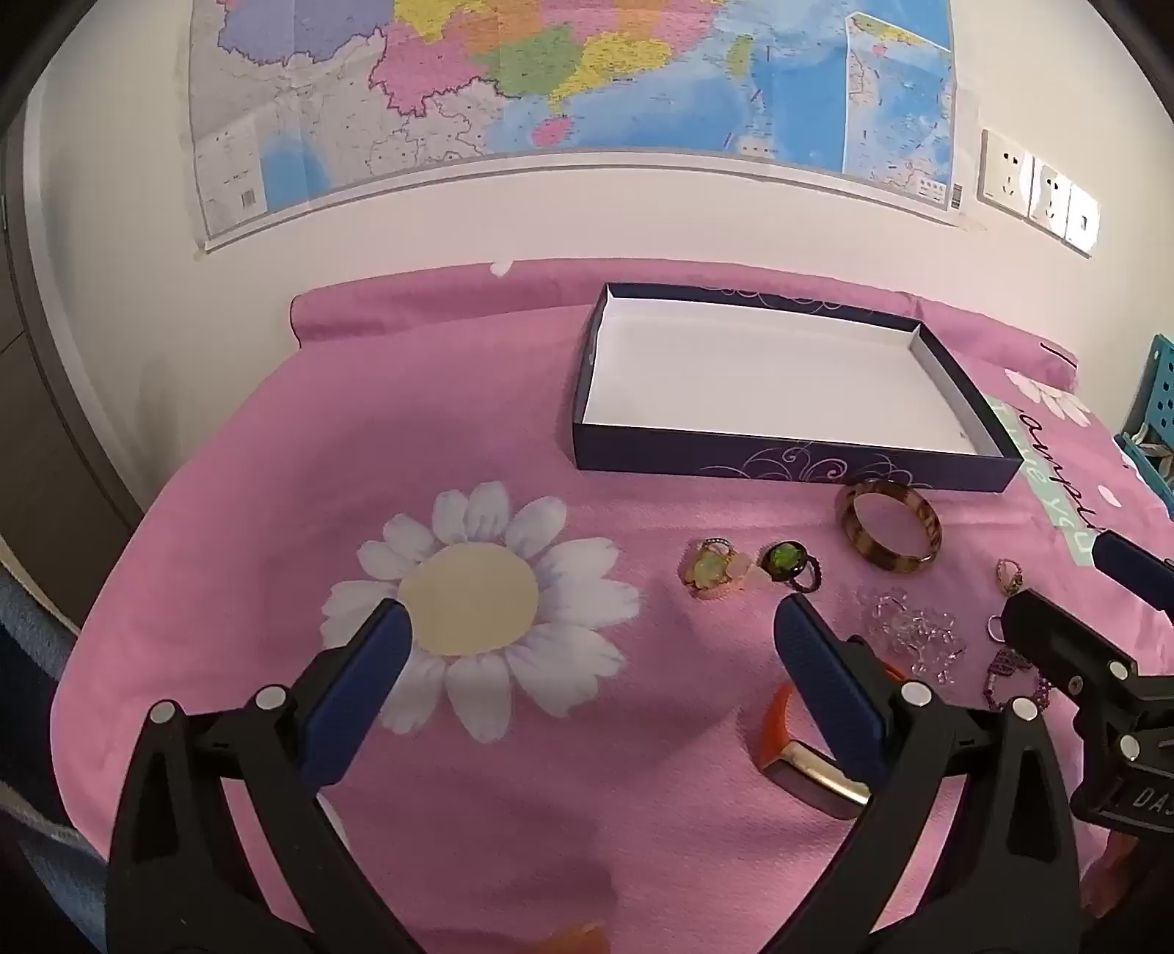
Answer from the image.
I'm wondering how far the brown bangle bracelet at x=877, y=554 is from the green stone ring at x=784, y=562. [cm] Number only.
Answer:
5.5
